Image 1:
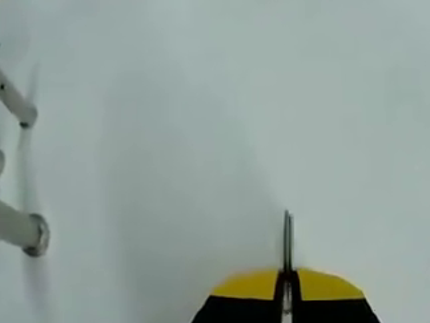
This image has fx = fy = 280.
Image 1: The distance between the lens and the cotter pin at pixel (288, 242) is 5 in.
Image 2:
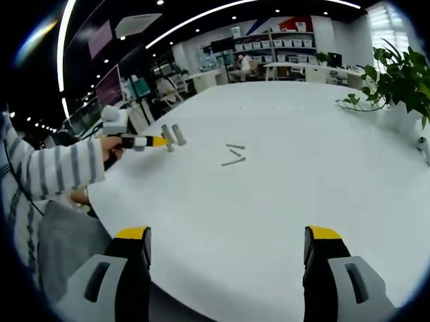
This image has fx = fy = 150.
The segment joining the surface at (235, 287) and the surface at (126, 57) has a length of 94 in.
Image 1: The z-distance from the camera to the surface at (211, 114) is 7 in.
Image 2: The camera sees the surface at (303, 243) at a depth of 6 in.
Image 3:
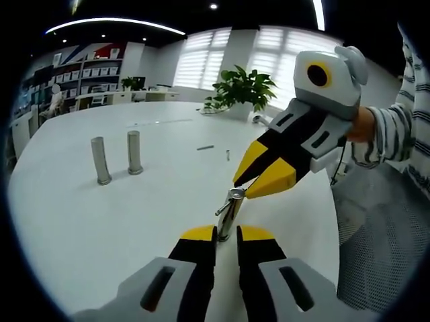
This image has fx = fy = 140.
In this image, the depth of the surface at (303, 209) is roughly 8 in.
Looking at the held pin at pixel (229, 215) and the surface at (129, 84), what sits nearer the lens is the held pin at pixel (229, 215).
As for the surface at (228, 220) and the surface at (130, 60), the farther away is the surface at (130, 60).
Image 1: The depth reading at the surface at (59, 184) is 6 in.
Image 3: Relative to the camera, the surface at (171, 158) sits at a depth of 10 in.
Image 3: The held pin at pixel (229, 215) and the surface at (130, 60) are 221 in apart.
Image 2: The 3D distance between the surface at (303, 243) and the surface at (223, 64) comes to 176 in.
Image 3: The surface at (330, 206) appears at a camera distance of 9 in.
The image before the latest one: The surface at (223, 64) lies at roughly 140 in from the camera.
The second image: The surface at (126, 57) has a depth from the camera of 54 in.
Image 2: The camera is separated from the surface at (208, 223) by 8 in.
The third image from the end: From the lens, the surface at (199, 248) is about 6 in away.
